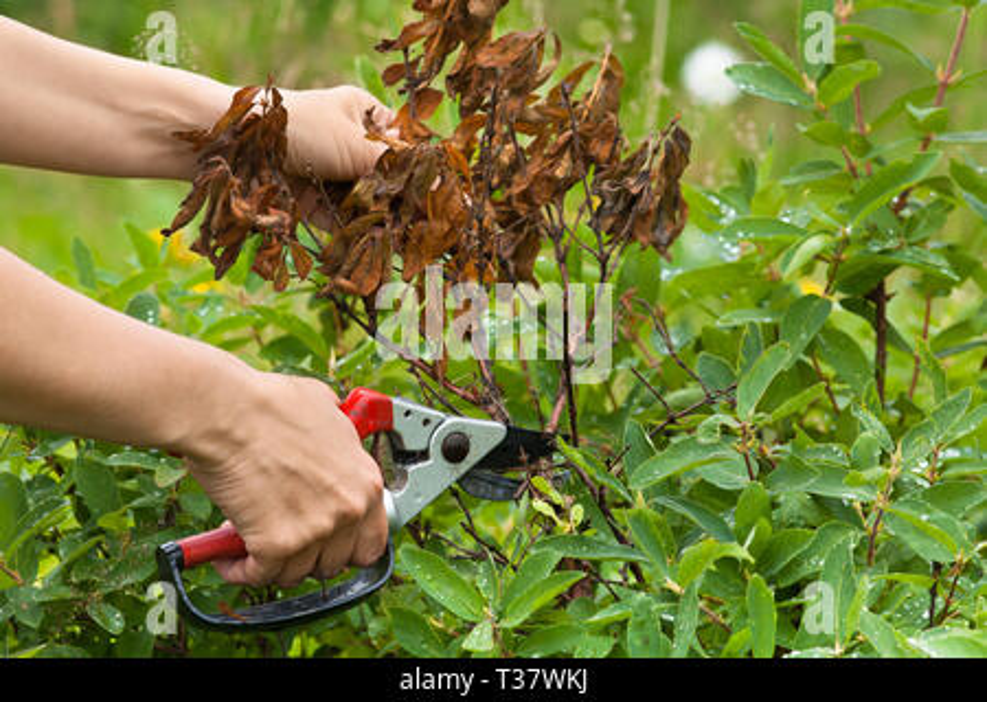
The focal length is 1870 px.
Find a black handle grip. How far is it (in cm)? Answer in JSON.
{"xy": [281, 606], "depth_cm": 94.5}
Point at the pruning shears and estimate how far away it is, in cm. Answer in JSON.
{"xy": [409, 494], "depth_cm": 95.8}
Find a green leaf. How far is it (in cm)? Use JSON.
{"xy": [588, 549], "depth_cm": 89.0}
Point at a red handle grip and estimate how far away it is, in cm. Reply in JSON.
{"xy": [229, 538], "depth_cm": 92.1}
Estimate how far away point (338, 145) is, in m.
1.04
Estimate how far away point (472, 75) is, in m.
0.96
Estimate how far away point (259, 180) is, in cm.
94.6
